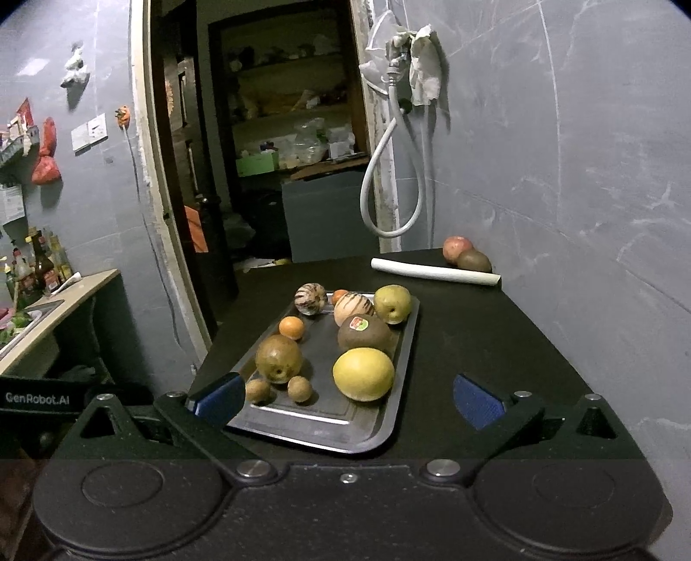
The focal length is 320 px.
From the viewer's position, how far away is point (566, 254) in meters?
0.33

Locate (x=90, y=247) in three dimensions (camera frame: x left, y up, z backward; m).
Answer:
(0.969, 0.178, -0.918)

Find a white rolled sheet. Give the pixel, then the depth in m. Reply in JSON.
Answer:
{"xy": [434, 272], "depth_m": 0.575}

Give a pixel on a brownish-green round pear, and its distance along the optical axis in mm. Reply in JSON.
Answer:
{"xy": [279, 358], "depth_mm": 353}

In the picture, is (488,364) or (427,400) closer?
(427,400)

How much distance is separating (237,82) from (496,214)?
6.932 feet

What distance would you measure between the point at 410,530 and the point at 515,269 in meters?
0.51

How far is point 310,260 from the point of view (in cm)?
141.7

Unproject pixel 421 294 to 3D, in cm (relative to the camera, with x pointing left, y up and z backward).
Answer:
(-12.3, 0.0, -54.6)

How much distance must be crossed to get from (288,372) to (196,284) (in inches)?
36.60

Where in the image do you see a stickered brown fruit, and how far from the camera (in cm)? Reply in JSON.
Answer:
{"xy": [363, 335], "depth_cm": 38.8}

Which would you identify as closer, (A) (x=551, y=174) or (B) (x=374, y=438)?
(B) (x=374, y=438)

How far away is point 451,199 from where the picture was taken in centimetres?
72.7

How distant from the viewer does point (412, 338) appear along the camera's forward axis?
0.41 metres

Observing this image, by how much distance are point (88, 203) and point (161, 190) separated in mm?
325

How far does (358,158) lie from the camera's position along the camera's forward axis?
130.0 centimetres

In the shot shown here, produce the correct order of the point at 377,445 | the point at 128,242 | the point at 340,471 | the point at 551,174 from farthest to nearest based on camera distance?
1. the point at 128,242
2. the point at 551,174
3. the point at 377,445
4. the point at 340,471

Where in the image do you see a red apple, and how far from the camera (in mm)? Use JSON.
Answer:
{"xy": [458, 249], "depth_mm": 612}

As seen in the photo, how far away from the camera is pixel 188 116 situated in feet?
4.53

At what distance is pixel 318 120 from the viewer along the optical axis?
1.97m

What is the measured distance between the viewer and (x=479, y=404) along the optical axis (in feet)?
0.33

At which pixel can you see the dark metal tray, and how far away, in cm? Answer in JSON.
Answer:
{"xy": [329, 431], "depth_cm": 30.2}

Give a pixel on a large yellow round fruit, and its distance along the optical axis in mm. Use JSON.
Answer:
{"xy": [363, 373], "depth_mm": 314}
